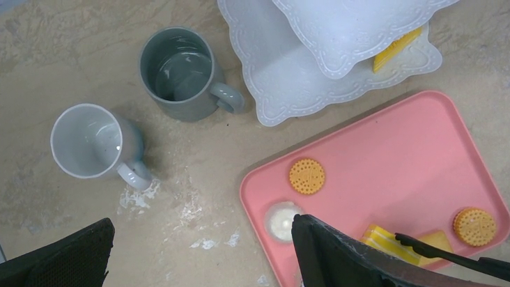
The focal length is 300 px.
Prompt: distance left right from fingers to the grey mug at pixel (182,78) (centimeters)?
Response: 4.8cm to the left to line up with the grey mug at pixel (182,78).

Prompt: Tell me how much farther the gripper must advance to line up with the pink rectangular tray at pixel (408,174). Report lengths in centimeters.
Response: Around 18.3cm to go.

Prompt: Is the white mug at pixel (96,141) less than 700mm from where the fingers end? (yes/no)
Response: Yes.

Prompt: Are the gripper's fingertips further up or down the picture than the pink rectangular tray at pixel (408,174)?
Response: The gripper's fingertips are further down in the picture.

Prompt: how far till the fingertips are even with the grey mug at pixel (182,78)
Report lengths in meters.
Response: 0.295m from the fingertips.

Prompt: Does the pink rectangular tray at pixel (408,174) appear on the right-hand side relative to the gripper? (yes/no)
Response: Yes.

